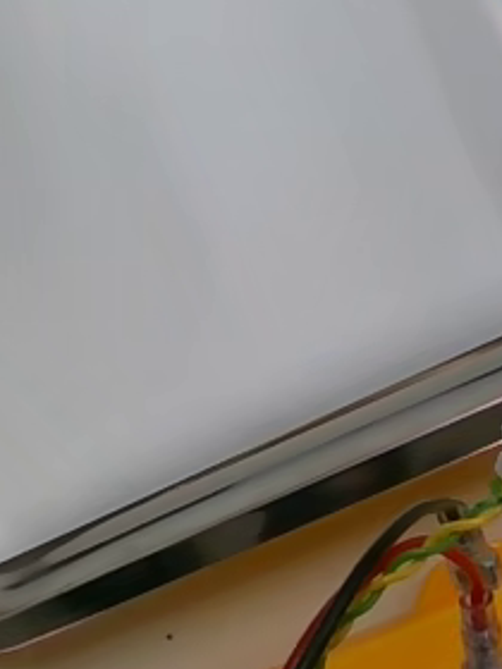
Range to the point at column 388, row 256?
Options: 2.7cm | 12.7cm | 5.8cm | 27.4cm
27.4cm
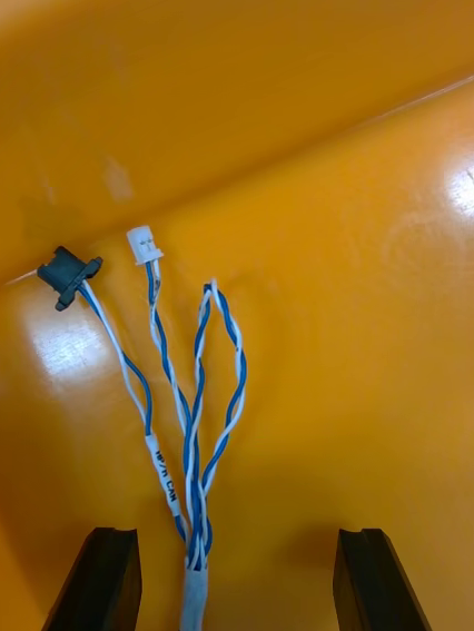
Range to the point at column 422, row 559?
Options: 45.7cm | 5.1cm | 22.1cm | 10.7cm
10.7cm
